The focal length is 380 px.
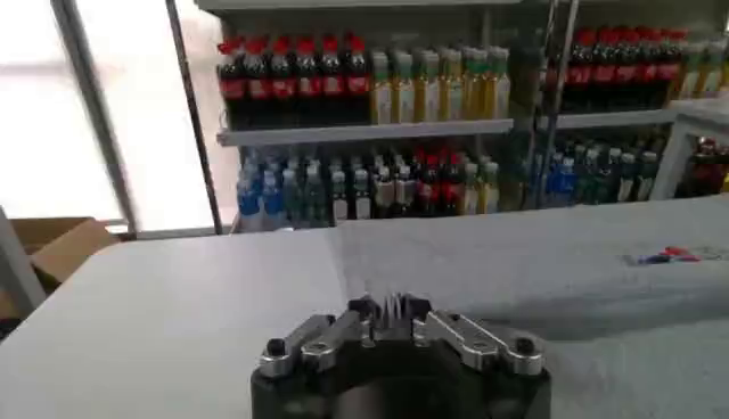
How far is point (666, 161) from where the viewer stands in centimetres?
107.9

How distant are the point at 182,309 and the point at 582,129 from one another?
1.507 meters

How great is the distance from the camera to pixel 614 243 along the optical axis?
367mm

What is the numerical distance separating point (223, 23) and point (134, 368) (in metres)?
1.301

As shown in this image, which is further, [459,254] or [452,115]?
[452,115]

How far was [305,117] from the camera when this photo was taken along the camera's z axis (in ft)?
3.615

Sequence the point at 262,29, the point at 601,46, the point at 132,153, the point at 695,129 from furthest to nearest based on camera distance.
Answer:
1. the point at 132,153
2. the point at 262,29
3. the point at 601,46
4. the point at 695,129

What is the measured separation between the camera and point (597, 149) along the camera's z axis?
1275 millimetres

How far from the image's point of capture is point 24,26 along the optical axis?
1.454 meters

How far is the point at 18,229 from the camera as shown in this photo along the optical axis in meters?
1.657

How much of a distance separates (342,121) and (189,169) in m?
0.987

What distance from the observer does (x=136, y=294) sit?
1.023 feet

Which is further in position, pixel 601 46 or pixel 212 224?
pixel 212 224

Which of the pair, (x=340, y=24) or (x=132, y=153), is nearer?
(x=340, y=24)

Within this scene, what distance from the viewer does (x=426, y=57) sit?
42.69 inches

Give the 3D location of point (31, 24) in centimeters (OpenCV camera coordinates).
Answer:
(-129.4, -73.5, 145.2)

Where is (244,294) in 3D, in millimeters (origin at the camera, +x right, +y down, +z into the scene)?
(-100, 66, 309)

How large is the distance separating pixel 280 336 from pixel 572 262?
0.263 m

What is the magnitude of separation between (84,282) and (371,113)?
36.02 inches

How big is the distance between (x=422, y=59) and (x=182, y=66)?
643mm

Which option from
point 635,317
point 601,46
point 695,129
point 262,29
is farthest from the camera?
point 262,29

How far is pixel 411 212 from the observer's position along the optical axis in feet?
4.052

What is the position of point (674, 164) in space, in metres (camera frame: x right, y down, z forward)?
(0.881, -0.142, 1.062)
